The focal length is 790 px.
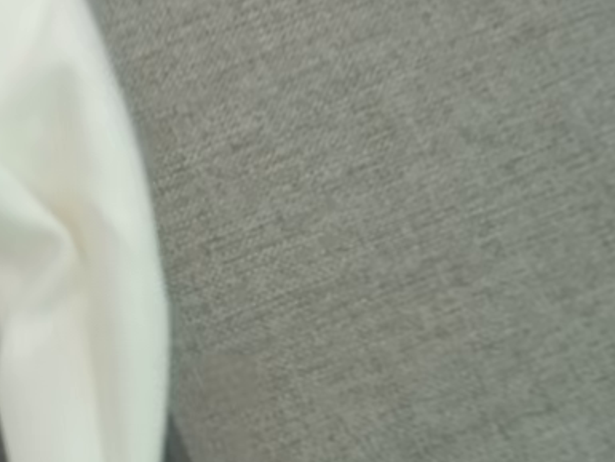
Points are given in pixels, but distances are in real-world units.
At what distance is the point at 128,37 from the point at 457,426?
3.31 inches

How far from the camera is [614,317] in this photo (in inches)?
5.57

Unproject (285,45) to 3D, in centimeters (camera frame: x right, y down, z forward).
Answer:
(-0.4, -3.2, 14.5)

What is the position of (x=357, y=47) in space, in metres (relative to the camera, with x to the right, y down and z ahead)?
(0.008, -0.031, 0.147)

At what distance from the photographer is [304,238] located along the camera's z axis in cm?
13.7

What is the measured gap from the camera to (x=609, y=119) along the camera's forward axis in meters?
0.150

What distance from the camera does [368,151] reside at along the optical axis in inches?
5.63

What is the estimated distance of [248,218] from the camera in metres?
0.136

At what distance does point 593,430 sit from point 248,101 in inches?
2.94

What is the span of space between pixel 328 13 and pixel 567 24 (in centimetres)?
3.9

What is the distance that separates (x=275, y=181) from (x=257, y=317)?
2.3 centimetres

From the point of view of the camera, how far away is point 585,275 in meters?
0.143

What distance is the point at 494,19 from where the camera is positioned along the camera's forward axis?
0.501ft

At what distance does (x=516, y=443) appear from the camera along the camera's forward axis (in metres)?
0.134

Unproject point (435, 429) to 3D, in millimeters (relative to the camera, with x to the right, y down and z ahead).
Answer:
(19, 31, 132)

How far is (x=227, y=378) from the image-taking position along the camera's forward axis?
0.129m
